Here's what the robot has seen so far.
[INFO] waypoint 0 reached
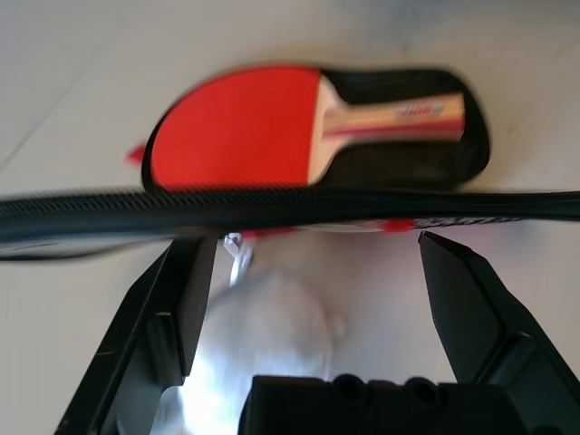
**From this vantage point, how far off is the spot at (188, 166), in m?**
0.298 metres

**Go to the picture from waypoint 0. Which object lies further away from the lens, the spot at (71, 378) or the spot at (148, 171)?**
the spot at (148, 171)

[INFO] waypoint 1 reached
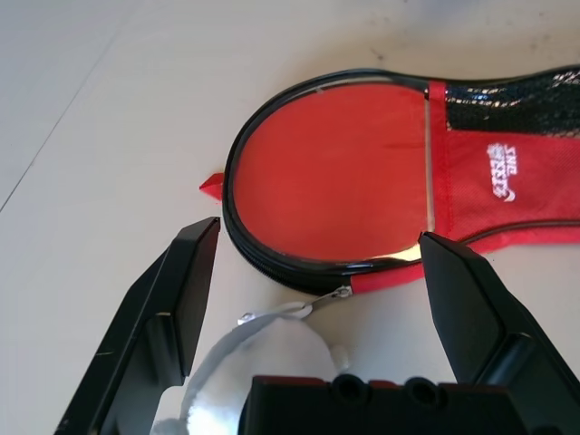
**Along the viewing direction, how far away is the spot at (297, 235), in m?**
0.245 metres

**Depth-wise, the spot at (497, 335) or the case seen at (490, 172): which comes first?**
the spot at (497, 335)

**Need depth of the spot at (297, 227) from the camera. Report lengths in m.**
0.247 metres

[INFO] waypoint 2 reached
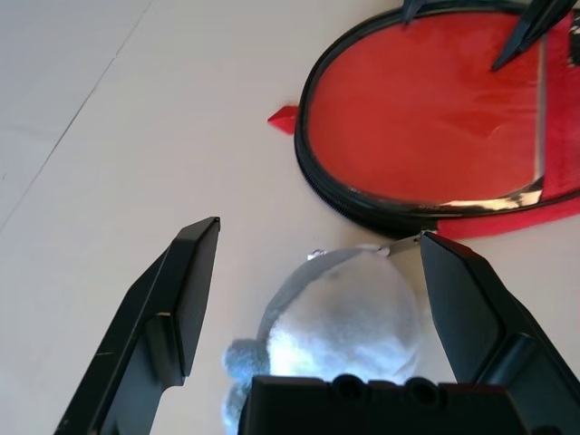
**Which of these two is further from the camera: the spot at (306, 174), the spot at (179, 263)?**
the spot at (306, 174)

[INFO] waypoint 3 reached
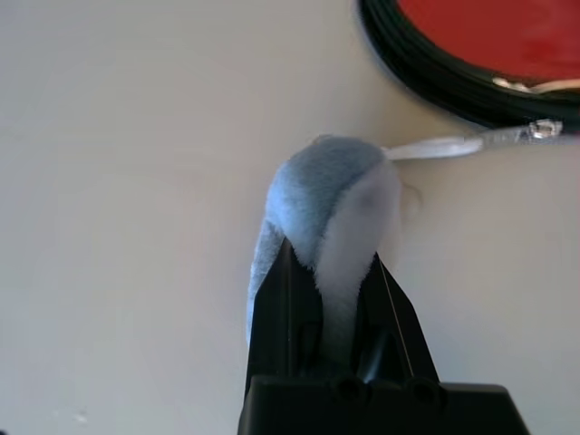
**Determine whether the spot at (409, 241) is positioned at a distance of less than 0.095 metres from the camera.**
nope

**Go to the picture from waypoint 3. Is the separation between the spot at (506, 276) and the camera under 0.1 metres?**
nope

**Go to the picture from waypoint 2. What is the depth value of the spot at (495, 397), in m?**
0.059 metres

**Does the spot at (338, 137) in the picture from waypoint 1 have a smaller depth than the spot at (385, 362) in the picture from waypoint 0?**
nope

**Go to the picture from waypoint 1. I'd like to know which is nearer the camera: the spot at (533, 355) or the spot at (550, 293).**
the spot at (533, 355)

